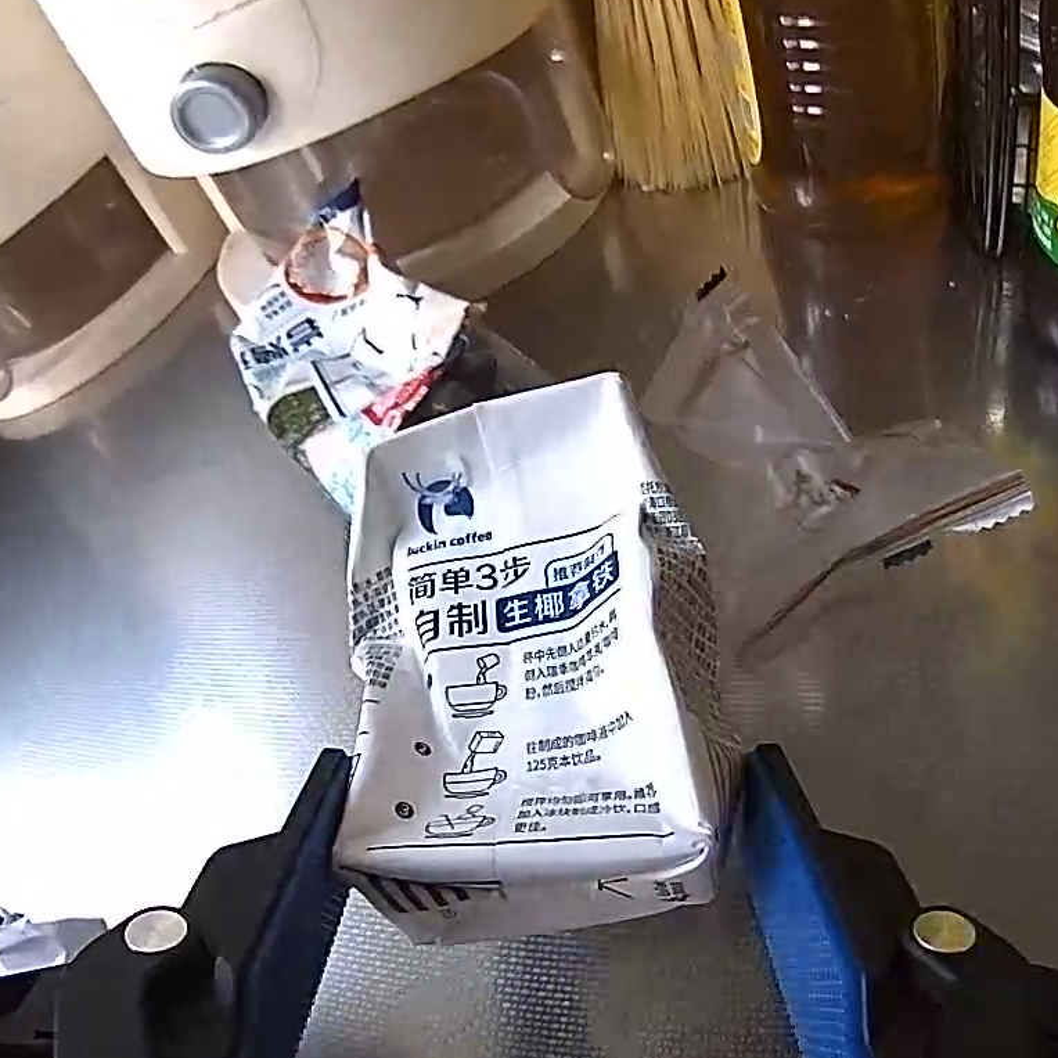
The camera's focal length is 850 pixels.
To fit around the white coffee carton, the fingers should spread 52 mm.
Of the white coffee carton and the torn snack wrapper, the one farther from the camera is the torn snack wrapper.
